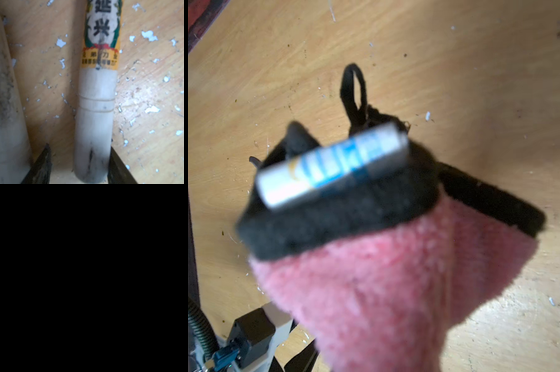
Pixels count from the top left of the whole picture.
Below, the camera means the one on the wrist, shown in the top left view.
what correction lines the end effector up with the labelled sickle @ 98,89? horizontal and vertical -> 1.3 cm right, then 5.2 cm up.
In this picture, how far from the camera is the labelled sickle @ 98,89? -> Around 7.1 cm.
